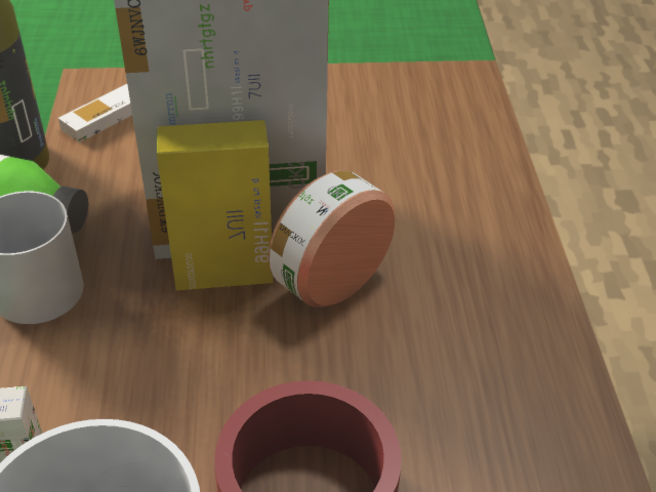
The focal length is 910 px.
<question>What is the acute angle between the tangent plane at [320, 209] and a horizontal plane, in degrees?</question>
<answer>24</answer>
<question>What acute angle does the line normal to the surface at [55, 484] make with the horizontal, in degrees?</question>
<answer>1</answer>
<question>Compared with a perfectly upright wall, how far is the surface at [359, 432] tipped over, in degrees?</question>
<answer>0</answer>
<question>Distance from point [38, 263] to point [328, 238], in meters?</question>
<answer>0.176</answer>
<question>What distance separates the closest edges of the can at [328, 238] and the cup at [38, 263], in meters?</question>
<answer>0.125</answer>
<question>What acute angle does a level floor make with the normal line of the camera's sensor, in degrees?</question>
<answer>43</answer>
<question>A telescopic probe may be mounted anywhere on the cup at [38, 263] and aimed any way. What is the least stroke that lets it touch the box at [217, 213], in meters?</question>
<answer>0.061</answer>
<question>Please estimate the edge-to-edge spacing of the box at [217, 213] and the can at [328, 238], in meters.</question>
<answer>0.011</answer>
